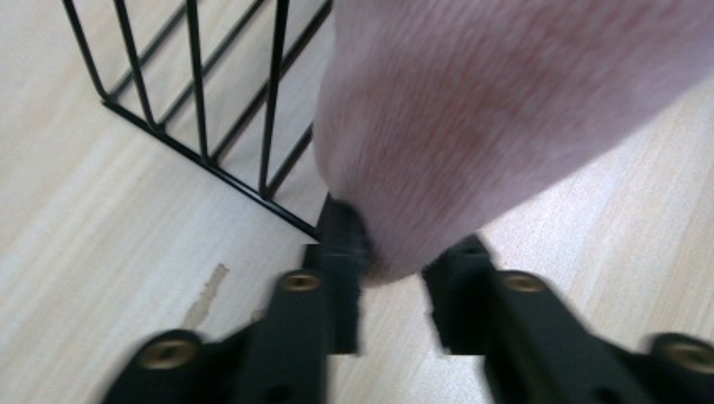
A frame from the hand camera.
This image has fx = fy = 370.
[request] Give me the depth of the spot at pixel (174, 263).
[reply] Around 6.8 in
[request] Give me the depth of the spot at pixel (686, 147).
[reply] Around 7.5 in
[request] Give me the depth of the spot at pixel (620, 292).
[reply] Around 6.9 in
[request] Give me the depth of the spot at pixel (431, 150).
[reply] Around 2.4 in
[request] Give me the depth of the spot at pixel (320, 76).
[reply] Around 7.6 in
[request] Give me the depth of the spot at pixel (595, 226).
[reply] Around 7.1 in
